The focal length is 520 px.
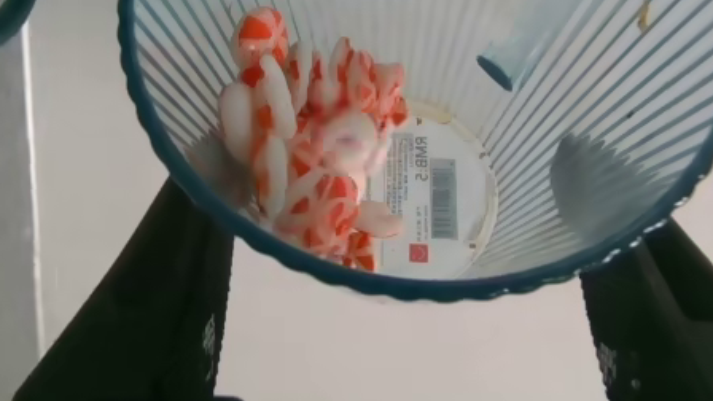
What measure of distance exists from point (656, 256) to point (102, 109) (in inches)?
15.71

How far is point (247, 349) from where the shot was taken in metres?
0.507

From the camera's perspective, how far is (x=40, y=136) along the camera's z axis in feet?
1.338

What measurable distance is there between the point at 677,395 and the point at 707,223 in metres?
0.433

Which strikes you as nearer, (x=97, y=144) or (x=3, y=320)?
(x=97, y=144)

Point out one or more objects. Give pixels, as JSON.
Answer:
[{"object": "cup", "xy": [521, 59]}, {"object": "solid", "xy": [311, 147]}]

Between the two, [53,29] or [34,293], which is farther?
[34,293]

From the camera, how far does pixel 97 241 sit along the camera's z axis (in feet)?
1.600

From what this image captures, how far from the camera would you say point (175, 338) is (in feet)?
0.245

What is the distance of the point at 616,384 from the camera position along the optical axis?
93mm

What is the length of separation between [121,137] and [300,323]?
0.230 meters

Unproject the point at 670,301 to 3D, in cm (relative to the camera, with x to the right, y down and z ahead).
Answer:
(4.9, 1.6, 8.1)

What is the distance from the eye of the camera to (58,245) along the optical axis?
0.491 m

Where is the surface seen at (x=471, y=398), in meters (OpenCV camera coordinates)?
(0.115, 0.196, 0.521)

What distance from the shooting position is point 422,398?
1.717ft

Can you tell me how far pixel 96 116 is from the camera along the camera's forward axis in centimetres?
39.6

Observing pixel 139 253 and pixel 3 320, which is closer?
pixel 139 253
